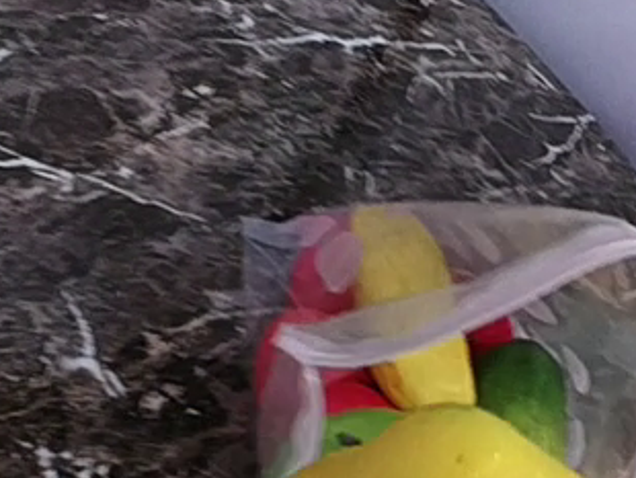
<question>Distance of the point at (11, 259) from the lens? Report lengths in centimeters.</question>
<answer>approximately 38.3 centimeters</answer>
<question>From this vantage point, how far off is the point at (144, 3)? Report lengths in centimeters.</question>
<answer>approximately 56.3 centimeters</answer>
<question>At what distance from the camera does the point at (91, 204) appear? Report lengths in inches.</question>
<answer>approximately 16.8 inches</answer>
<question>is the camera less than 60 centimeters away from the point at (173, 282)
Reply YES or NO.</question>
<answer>YES</answer>
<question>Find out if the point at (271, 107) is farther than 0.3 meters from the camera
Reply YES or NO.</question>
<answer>YES</answer>
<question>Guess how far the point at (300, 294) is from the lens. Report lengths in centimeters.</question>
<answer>approximately 37.5 centimeters</answer>
